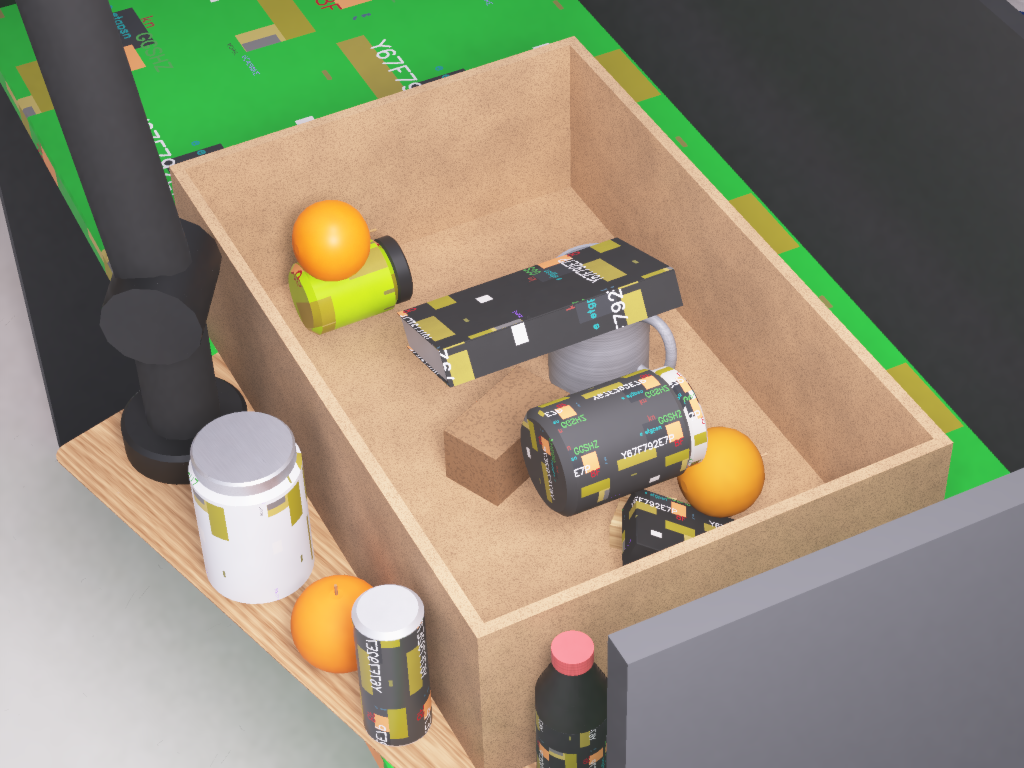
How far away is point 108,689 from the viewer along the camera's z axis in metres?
2.601

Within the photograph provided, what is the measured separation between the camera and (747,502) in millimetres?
1768

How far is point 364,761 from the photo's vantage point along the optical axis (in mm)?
2519

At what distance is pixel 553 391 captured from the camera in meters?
1.884

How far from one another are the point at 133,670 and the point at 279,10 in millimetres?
793

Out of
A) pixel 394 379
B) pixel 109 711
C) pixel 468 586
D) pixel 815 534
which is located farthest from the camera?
pixel 109 711

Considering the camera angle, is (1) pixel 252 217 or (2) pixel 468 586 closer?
(2) pixel 468 586

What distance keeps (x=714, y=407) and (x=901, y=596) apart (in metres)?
0.832

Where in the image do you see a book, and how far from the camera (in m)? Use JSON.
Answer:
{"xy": [539, 310], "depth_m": 1.756}

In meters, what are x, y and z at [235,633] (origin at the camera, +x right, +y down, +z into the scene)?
(-0.329, 0.297, 2.658)

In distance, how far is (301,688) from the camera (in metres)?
2.596

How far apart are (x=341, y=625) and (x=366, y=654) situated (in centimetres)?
8.2

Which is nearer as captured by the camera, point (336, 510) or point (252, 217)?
point (336, 510)

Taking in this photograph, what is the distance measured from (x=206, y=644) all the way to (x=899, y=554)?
1662 mm

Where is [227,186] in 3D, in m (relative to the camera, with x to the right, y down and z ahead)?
(-0.251, -0.174, 1.972)

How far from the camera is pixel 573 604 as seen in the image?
1.580 metres

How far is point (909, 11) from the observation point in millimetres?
1970

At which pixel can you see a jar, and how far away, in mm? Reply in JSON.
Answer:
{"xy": [251, 507], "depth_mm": 1717}

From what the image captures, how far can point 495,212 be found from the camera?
2.146m
